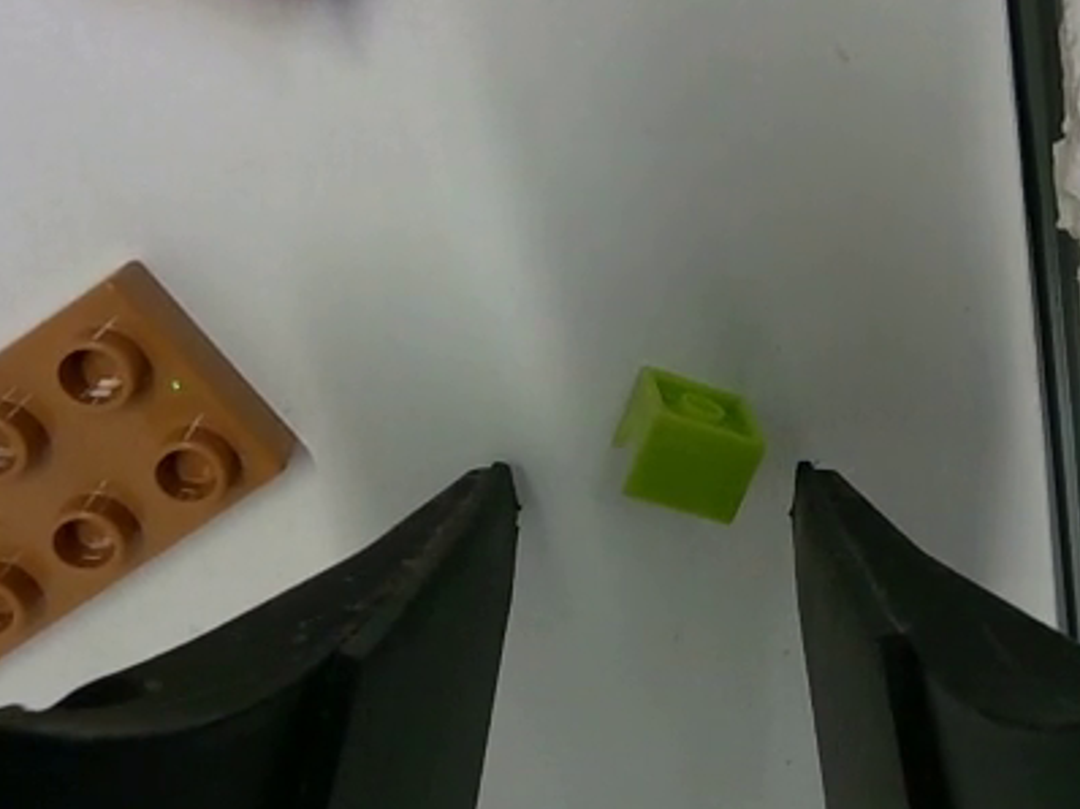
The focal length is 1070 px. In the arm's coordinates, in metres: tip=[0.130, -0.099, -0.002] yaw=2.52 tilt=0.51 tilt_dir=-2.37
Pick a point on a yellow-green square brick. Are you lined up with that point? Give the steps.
Yellow-green square brick: pixel (696, 441)
Where the gripper would land: (648, 494)
Offset right in the image ≈ 0.007 m
Offset up in the image ≈ 0.010 m
Image right, in the arm's axes = (cos(yaw), sin(yaw)) = (cos(2.52), sin(2.52)) = (-0.813, 0.582)
Image up, in the arm's axes = (-sin(yaw), cos(yaw)) = (-0.582, -0.813)
Move = offset right × image right + offset up × image up = 0.007 × (-0.813, 0.582) + 0.010 × (-0.582, -0.813) = (-0.012, -0.004) m
New position = tip + move = (0.130, -0.099) + (-0.012, -0.004) = (0.118, -0.103) m
Length of the move = √((-0.012)² + (-0.004)²) = 0.013 m
Lined up (within 0.02 m)? 0.013 < 0.02, so yes
